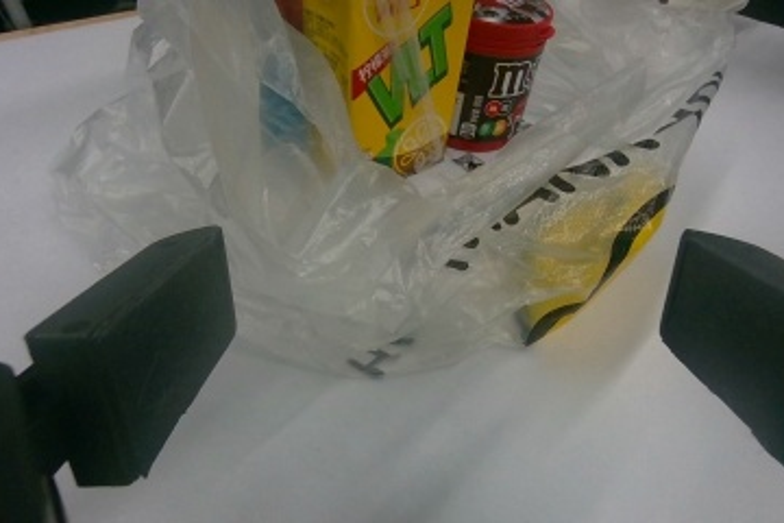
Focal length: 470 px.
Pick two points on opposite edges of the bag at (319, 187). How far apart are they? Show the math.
Real size ≈ 25.6 cm
Edge pixels: (59, 187), (671, 187)
Size in pixels = 671 − 59 = 612 px
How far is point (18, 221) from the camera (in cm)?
20.8
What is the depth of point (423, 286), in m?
0.158
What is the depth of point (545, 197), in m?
0.180
